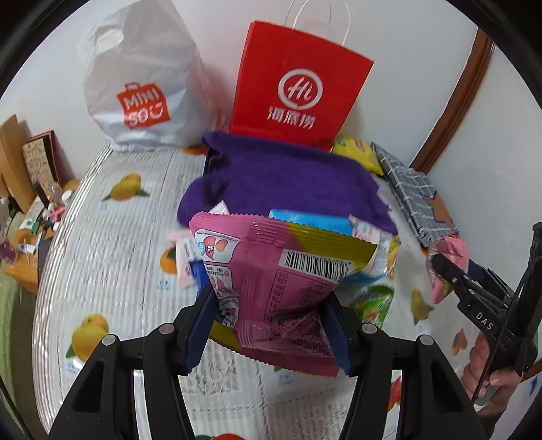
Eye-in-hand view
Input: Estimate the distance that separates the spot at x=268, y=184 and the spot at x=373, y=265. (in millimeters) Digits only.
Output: 220
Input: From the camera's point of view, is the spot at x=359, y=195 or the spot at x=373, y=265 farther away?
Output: spot at x=359, y=195
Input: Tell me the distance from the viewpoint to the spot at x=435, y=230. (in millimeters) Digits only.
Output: 397
